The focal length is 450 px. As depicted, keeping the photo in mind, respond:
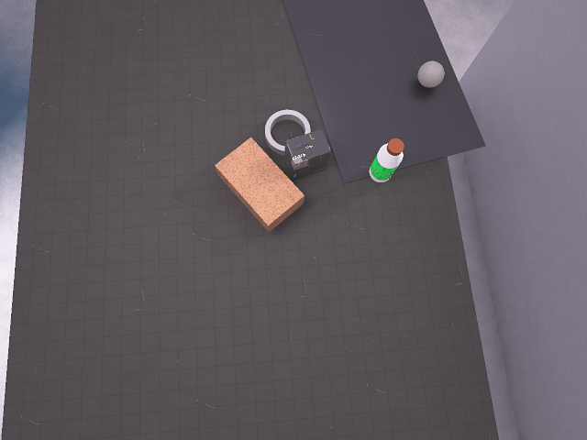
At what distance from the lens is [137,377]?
2.777ft

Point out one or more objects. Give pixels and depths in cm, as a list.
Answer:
- box [307, 154]: 87.3 cm
- bottle [387, 160]: 86.1 cm
- ball [430, 74]: 97.5 cm

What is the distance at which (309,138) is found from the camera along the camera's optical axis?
882 mm

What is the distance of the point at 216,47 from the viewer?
1039 millimetres

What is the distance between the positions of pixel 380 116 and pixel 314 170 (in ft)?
0.670

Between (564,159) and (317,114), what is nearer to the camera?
(317,114)

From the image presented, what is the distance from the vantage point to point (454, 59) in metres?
1.762

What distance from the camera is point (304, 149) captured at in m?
0.875

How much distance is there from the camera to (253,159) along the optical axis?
35.69 inches

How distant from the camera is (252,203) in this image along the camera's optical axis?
0.882 meters

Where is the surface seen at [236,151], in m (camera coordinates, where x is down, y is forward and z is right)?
(-0.139, 0.910, -0.117)

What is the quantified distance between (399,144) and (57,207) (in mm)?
705

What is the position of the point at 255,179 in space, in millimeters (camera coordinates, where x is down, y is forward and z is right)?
(-82, 896, -76)

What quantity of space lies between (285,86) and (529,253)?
33.01 inches

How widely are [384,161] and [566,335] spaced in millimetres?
711

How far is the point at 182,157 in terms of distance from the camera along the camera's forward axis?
0.965m

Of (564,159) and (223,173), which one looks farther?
(564,159)

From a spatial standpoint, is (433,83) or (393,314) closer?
(393,314)
